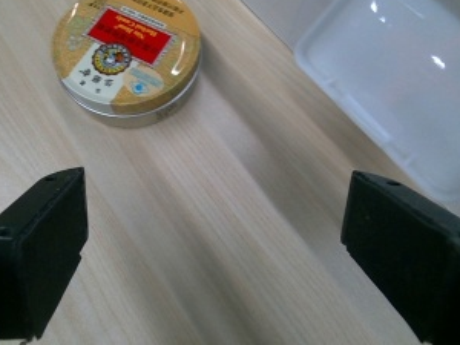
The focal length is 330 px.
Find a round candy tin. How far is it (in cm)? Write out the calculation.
Position in the image: (126, 34)
Edge pixels: (62, 20), (191, 84)
Size in pixels = sqrt((191 - 62)^2 + (84 - 20)^2) = 144 px
Physical size ≈ 7.0 cm
Depth = focal length * physical size / size in pixels = 330 * 7.0 / 144 = 16.0 cm
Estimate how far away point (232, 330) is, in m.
0.135
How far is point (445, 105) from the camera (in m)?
0.098
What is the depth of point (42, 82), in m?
0.176
